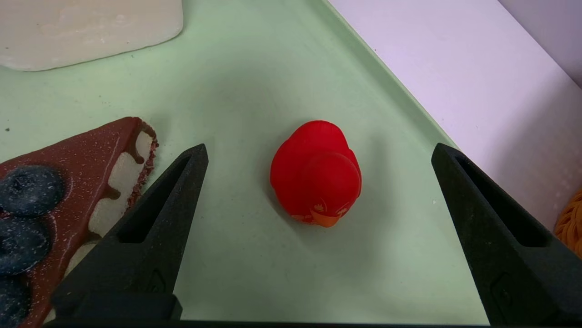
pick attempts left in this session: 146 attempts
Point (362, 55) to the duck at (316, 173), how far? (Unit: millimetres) Just about 105 millimetres.
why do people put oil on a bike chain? it cuts down friction and wear and helps keep rust away.
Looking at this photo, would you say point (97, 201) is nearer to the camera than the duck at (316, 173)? Yep.
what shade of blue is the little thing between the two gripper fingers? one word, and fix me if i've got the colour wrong red
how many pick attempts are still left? 146 attempts
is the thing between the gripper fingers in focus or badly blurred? pretty much in focus
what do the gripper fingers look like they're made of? they look like they're made of black plastic or rubber.
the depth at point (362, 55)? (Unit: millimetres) The depth is 189 millimetres.
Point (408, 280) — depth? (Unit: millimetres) The depth is 159 millimetres.
